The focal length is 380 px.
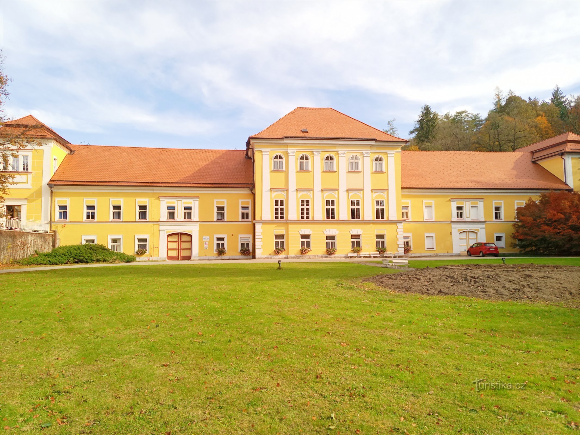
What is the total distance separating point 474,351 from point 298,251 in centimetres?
2722

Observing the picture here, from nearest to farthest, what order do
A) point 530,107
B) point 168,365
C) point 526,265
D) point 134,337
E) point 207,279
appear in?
point 168,365 < point 134,337 < point 207,279 < point 526,265 < point 530,107

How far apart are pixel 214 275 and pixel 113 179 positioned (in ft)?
72.4

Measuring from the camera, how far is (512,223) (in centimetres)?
3912

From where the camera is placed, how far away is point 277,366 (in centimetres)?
618

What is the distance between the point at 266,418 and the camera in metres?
4.57

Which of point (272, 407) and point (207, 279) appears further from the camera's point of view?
point (207, 279)

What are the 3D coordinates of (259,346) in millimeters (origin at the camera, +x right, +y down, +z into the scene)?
(-577, 2452, 7156)

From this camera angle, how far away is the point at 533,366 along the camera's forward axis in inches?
237

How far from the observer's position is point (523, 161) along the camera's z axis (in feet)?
144

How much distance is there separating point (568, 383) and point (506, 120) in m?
61.1

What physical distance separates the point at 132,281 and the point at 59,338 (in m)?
7.76

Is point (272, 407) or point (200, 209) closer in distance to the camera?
point (272, 407)

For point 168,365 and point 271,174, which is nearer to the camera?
point 168,365

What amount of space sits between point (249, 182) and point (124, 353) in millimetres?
30411

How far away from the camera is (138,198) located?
3488cm

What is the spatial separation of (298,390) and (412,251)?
34506mm

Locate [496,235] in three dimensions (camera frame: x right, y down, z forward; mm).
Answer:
(21423, 1875, 39125)

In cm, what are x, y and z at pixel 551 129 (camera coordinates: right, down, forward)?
(3955, -1333, 5719)

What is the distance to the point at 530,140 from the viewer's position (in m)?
55.9

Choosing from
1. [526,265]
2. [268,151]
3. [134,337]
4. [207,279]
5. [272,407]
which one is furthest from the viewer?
[268,151]

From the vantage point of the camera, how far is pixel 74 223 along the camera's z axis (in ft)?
110

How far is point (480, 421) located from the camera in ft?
14.5
